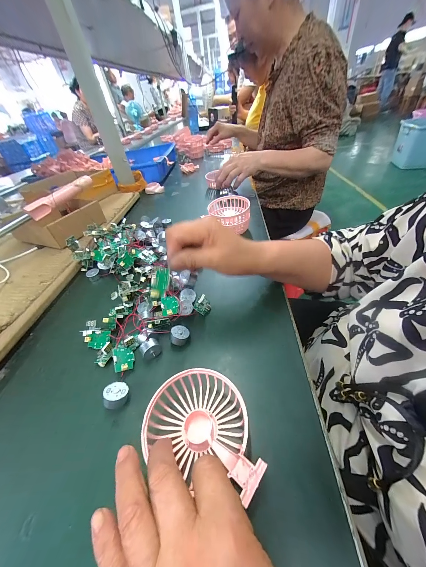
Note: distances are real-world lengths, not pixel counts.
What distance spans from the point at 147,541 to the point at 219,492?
0.134 ft

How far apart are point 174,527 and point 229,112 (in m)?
1.634

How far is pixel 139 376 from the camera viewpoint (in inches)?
9.68

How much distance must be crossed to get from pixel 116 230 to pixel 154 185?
374 mm

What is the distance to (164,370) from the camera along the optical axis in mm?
255

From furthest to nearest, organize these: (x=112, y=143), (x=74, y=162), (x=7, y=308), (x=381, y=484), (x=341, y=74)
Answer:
(x=74, y=162)
(x=112, y=143)
(x=341, y=74)
(x=7, y=308)
(x=381, y=484)

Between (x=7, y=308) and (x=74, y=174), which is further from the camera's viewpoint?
(x=74, y=174)

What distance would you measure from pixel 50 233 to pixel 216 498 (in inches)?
19.21

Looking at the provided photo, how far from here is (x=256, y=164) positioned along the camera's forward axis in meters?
0.610

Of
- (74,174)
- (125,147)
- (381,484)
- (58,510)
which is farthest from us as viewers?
(125,147)

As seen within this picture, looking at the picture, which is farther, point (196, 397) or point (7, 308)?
point (7, 308)

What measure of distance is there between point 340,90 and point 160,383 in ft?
2.515

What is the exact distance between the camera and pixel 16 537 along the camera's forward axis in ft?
0.616

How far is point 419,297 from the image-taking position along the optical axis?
0.627 ft

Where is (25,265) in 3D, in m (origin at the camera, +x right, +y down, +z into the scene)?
(-0.370, -0.036, 0.402)

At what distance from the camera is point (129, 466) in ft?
0.450

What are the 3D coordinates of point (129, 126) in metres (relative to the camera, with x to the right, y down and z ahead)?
(-0.909, -1.703, 2.209)

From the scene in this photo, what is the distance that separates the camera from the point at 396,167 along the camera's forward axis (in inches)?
75.67

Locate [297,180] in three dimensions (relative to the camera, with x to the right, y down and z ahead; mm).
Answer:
(307, -373, 739)

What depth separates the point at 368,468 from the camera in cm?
22.5

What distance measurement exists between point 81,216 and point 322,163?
2.199 feet

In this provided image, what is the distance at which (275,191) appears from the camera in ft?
2.590

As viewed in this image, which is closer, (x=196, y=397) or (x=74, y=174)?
(x=196, y=397)
